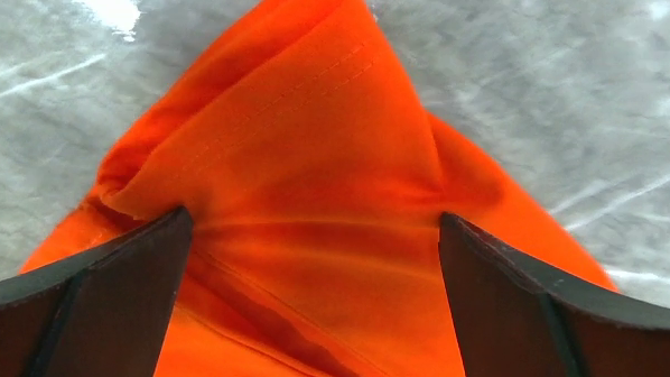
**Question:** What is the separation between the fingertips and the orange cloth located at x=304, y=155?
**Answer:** 0.9 in

